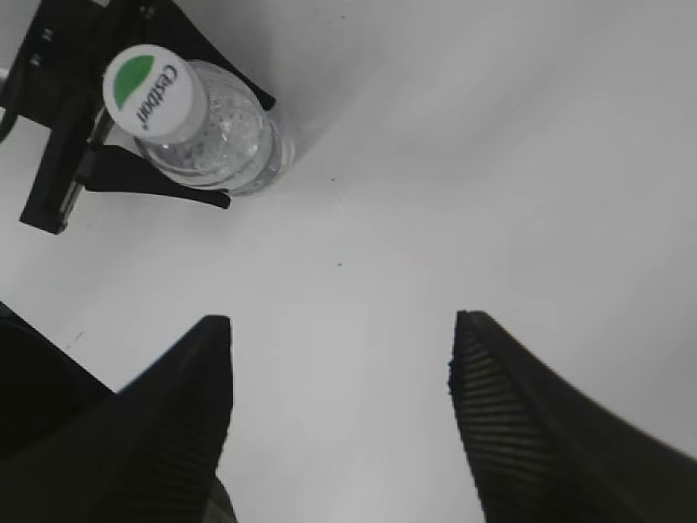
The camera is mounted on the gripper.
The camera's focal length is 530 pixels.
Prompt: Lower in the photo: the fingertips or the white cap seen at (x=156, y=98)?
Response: the fingertips

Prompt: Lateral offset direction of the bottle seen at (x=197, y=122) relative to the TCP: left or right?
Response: left

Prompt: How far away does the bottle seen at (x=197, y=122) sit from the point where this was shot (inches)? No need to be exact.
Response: 8 in

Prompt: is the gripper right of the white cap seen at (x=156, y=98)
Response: yes

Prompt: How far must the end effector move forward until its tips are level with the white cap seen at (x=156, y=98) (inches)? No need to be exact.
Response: 3 in

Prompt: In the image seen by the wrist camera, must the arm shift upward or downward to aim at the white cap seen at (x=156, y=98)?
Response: up

